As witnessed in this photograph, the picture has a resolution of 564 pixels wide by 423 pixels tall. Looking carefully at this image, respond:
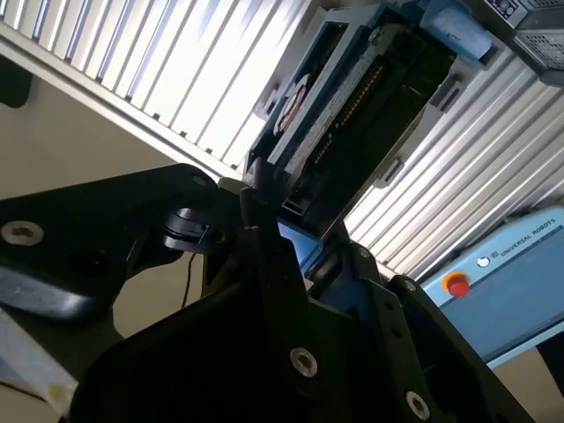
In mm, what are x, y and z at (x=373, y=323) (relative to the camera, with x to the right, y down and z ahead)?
(23, 28, 86)

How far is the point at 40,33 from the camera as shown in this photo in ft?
1.36

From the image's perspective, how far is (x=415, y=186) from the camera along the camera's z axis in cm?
48.3

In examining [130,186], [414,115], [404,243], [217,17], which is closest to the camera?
[130,186]

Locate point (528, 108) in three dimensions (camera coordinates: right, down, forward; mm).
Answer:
(307, -127, 429)

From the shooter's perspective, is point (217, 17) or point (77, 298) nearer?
point (77, 298)

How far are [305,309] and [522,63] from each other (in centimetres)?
47.3

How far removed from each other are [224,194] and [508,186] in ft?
1.62

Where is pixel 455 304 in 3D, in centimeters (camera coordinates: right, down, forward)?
(26.8, 14.4, 53.4)

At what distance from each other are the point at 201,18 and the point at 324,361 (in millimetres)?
426

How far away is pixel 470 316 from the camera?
54.2 cm

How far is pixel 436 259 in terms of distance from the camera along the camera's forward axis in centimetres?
53.9

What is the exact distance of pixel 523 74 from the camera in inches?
16.18

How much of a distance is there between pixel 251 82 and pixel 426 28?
0.34m

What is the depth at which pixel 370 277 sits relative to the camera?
0.11m

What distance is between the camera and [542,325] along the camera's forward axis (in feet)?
1.79

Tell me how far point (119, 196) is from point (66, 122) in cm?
140.7

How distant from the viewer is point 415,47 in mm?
114

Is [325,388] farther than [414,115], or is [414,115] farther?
[414,115]

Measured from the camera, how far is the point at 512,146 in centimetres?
45.2

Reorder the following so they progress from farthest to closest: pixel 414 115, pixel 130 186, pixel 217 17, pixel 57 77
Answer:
1. pixel 57 77
2. pixel 217 17
3. pixel 414 115
4. pixel 130 186

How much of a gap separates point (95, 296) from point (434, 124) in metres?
0.45

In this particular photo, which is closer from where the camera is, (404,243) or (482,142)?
(482,142)
